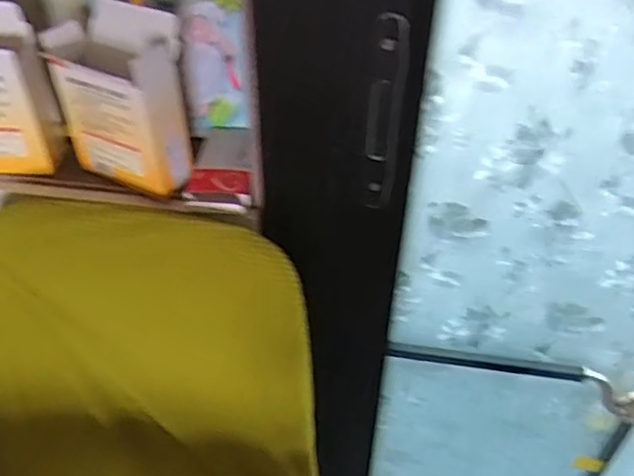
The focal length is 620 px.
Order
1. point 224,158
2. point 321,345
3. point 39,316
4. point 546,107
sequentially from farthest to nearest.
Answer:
1. point 321,345
2. point 224,158
3. point 39,316
4. point 546,107

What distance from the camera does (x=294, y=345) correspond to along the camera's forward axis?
2.233 feet

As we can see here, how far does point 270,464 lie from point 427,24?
1.753 feet

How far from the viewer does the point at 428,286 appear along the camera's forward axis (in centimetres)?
81.3

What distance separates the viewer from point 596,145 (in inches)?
25.01

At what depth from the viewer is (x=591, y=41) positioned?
1.829 ft

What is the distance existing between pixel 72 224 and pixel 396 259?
39.1 cm

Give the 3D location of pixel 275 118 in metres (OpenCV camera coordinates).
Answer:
(-0.042, -0.120, 0.615)

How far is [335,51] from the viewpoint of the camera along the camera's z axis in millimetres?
581

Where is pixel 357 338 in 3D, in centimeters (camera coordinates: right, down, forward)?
(5.7, 14.3, 88.2)

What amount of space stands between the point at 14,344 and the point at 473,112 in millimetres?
575

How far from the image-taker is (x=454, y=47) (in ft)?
1.912

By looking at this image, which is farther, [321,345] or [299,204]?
[321,345]

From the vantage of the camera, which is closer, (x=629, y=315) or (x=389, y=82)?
(x=389, y=82)

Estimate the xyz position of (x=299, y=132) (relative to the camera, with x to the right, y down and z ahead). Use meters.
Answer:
(-0.018, -0.108, 0.630)

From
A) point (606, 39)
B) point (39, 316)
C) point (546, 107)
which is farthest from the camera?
point (39, 316)

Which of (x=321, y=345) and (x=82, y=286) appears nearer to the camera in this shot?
(x=82, y=286)

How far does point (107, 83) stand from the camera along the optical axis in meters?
0.597

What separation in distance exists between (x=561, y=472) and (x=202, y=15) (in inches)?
37.07

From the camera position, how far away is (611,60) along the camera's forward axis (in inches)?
22.27

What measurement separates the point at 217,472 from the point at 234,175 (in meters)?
0.383

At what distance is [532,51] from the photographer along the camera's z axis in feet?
1.907

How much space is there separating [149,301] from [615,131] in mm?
511
